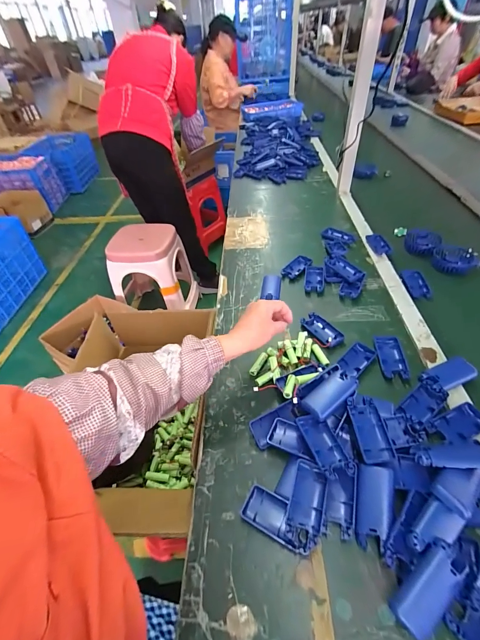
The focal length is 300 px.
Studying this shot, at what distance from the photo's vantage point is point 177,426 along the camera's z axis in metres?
0.737

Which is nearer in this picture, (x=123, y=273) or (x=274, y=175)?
(x=274, y=175)

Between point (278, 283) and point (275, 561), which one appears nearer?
point (275, 561)

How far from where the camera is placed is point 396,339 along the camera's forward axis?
22.96 inches

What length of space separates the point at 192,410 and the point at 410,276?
644mm

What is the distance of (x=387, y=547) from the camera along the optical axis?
0.339 metres

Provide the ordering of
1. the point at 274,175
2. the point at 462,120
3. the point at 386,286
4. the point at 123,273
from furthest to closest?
the point at 462,120
the point at 123,273
the point at 274,175
the point at 386,286

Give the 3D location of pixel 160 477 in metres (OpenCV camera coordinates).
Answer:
(-0.166, 0.328, 0.628)

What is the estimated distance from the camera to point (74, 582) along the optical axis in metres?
0.207

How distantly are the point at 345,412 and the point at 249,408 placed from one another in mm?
156

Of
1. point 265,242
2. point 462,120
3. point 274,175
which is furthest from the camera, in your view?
point 462,120

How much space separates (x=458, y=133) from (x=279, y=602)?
96.95 inches

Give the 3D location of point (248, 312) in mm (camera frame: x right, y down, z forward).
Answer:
(13, -11, 480)

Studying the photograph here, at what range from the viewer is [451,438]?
1.455ft

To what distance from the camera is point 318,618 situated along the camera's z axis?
0.328 m

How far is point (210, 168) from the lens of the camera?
2.149 meters

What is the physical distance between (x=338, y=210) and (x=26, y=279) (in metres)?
2.152

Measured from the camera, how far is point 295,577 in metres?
0.352

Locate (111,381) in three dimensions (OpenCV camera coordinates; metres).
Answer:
(-0.157, 0.075, 0.369)

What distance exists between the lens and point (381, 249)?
822 mm

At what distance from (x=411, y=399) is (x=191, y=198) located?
6.284 feet

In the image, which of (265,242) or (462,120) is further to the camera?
(462,120)

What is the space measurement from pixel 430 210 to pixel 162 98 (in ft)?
4.186
